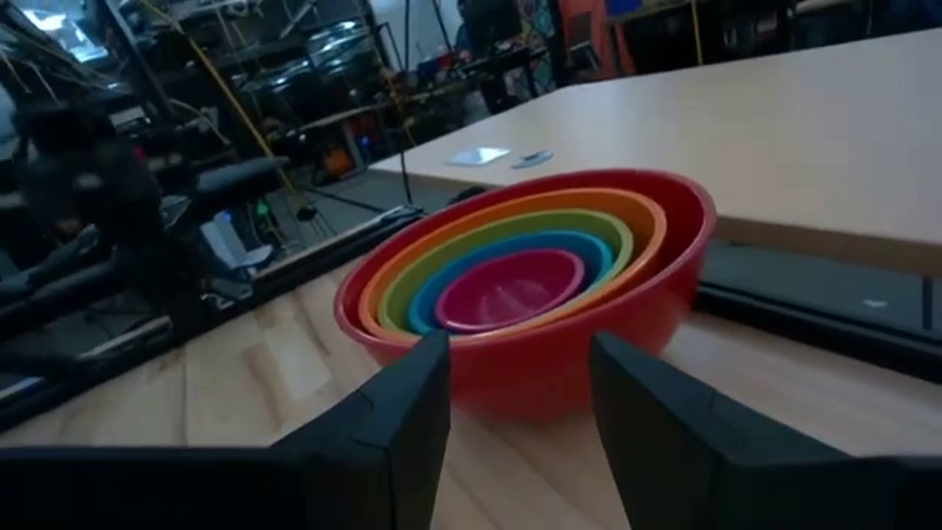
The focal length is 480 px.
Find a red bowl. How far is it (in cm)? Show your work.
Location: (518, 284)
Opposite edges: (434, 312), (583, 266)
Span in the image = √((583 - 434)² + (312 - 266)²) = 156 px
Physical span ≈ 11.1 cm
Depth = focal length × physical span / span in the image = 480 × 11.1 / 156 = 34.2 cm
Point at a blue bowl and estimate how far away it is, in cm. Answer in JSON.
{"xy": [567, 240], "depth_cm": 36.6}
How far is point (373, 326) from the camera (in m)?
0.308
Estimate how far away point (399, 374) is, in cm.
8.0
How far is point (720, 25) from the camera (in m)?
2.884
